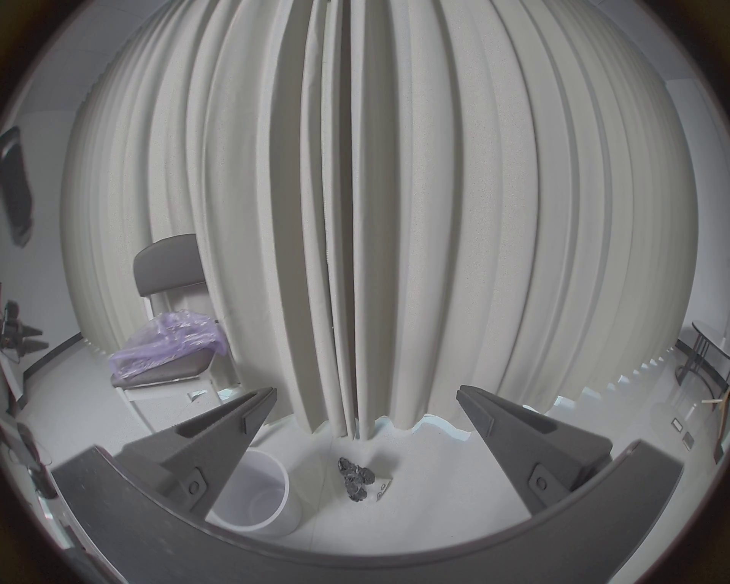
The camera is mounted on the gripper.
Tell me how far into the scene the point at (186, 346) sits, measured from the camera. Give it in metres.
0.459 metres
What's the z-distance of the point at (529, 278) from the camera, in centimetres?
42.5 centimetres
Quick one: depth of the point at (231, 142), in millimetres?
403 millimetres
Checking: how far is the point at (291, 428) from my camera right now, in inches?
27.8 inches
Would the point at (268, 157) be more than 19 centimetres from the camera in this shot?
yes
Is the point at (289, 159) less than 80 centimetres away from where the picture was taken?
yes
